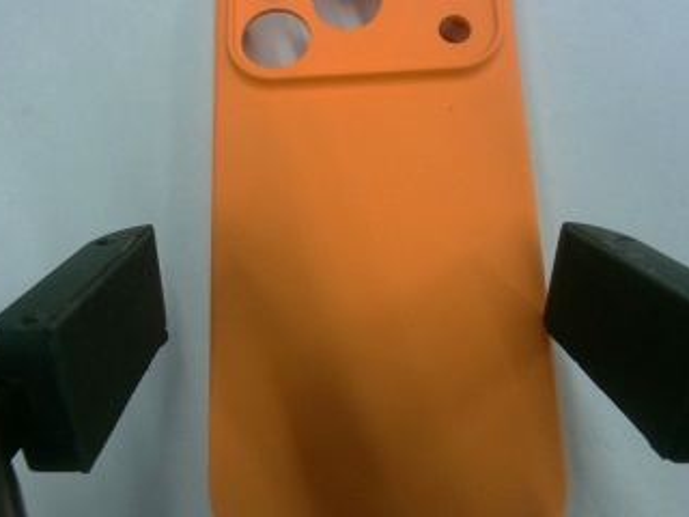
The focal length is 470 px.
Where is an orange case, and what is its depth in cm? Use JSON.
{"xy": [384, 401], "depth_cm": 9.7}
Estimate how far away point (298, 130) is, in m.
0.110
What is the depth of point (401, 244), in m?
0.104
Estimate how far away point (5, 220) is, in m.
0.123
